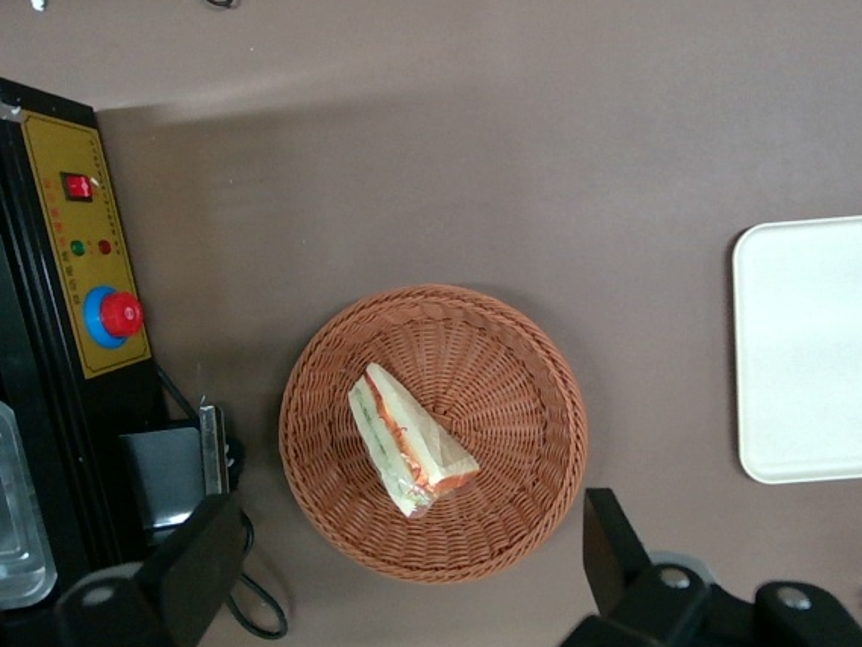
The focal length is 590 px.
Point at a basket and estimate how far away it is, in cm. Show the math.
Pixel: (523, 387)
Edges: (279, 434), (587, 434)
Apparent span = 587 - 279 = 308 px
True span ≈ 29.2 cm
Depth = focal length × true span / apparent span = 590 × 29.2 / 308 = 55.9 cm
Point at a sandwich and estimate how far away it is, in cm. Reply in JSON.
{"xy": [406, 441], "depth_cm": 51.1}
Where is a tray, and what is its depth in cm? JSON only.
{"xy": [858, 341], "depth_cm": 58.4}
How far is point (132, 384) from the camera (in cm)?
56.5
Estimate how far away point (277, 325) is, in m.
0.60
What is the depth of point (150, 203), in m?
0.59
